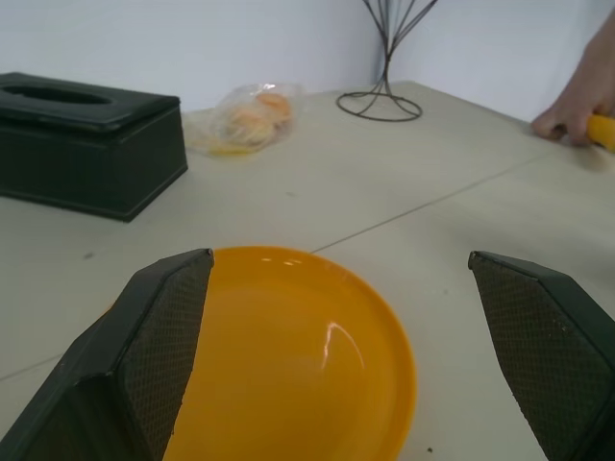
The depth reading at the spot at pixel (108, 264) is 31.4 cm.
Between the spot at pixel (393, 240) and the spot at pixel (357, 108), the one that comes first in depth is the spot at pixel (393, 240).
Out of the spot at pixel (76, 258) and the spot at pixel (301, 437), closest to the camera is the spot at pixel (301, 437).
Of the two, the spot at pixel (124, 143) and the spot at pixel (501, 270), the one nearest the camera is the spot at pixel (501, 270).
